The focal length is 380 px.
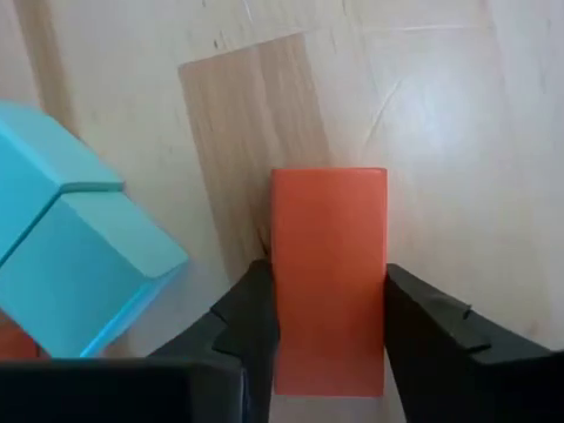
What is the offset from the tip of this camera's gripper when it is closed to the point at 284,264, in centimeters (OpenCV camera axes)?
(-1.3, -0.6, -1.6)

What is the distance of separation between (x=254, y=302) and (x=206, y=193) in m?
0.046

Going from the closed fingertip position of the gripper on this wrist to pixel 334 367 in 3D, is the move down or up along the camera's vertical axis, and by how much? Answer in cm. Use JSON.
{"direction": "down", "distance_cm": 1.9}

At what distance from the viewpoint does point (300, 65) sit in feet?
0.362

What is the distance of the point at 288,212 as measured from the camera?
0.092m

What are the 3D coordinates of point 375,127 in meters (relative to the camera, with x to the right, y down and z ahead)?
(0.027, -0.024, 0.109)

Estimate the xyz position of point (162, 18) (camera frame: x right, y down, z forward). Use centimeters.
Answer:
(-3.5, -5.7, 11.3)

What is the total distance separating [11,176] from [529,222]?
13.4cm

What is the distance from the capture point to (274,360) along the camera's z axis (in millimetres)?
92

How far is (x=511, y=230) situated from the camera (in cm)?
10.7

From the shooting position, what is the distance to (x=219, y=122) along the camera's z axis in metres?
0.113

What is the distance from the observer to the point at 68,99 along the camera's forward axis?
4.62 inches

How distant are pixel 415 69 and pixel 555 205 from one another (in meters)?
0.055

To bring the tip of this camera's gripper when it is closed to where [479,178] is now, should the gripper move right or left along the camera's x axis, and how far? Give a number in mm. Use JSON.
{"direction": "right", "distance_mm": 43}

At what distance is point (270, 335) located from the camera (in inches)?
3.50

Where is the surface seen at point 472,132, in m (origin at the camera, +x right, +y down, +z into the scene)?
(0.054, -0.023, 0.106)

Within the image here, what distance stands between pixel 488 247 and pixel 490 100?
4.2cm

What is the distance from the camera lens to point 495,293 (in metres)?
0.108

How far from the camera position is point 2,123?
0.089 meters

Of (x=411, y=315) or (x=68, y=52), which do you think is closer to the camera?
(x=411, y=315)

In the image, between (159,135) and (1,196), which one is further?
(159,135)

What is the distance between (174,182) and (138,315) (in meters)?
0.040

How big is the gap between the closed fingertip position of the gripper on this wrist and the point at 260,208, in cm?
2.8

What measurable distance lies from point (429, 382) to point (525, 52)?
9.3 cm

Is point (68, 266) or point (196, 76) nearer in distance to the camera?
point (68, 266)
